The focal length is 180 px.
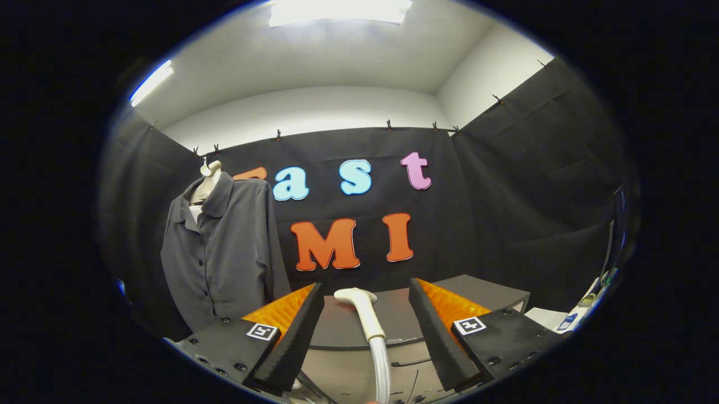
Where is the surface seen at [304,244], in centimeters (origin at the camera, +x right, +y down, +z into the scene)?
(-35.0, 23.2, 100.7)

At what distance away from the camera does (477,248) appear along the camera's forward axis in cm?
112.5

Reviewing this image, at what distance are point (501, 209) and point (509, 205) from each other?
0.069 meters

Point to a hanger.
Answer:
(209, 178)

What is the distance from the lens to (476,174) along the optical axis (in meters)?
1.138

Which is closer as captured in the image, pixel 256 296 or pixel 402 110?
pixel 256 296

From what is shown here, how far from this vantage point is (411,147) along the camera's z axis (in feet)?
4.016

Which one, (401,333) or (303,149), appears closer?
(401,333)

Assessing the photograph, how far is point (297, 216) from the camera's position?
40.58 inches

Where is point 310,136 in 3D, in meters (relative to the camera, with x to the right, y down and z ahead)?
(-0.389, -0.597, 1.180)

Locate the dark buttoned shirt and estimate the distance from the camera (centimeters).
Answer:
[224,252], 33.1 centimeters

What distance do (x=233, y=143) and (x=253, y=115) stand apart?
506 millimetres

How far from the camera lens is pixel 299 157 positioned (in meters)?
1.117

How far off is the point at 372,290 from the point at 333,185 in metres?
0.769

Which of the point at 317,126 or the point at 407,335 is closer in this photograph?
the point at 407,335

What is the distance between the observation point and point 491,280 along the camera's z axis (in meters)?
0.966

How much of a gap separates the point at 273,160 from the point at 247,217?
89.4 centimetres

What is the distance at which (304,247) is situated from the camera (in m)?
1.004

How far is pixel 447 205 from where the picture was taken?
1.156m
